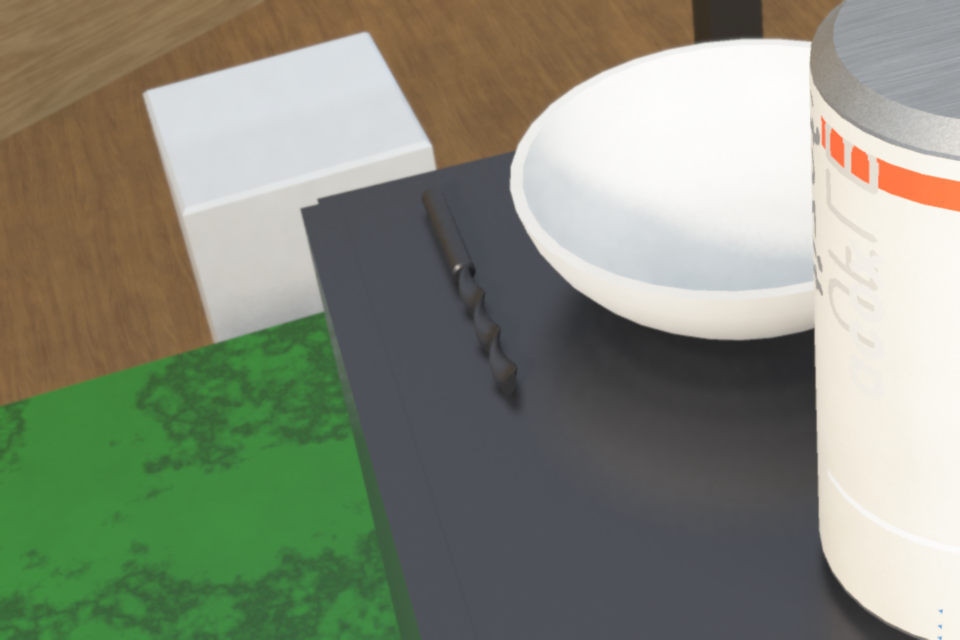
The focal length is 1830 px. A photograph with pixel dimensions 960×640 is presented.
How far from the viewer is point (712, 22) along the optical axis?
2443 mm

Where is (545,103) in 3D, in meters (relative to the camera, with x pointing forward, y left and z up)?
(2.736, -0.098, 0.324)

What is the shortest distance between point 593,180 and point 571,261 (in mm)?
62

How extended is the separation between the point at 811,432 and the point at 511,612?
0.271 feet

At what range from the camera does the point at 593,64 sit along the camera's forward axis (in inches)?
110.49

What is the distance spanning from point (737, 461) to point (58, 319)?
7.071 ft

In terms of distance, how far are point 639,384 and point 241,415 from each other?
52.3 cm

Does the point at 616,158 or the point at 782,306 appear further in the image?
the point at 616,158

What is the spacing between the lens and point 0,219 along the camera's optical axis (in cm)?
268.3

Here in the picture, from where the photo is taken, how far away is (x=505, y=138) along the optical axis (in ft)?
8.778

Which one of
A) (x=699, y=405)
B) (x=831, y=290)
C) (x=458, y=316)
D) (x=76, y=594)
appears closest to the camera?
(x=831, y=290)

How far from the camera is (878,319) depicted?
315 millimetres

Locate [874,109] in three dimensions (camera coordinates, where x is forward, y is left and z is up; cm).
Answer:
(29.3, -6.3, 3.4)

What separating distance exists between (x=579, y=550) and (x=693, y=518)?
1.02 inches

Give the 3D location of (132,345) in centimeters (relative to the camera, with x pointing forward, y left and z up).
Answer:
(240.2, 45.6, -3.3)

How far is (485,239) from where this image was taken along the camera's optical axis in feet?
1.596

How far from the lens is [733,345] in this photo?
17.28 inches

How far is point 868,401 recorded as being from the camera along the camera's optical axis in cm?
32.9

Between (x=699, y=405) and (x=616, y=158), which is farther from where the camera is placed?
(x=616, y=158)

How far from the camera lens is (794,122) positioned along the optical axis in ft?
1.587

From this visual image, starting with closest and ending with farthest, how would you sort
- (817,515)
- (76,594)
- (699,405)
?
(817,515), (699,405), (76,594)

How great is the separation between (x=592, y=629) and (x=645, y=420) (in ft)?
0.210
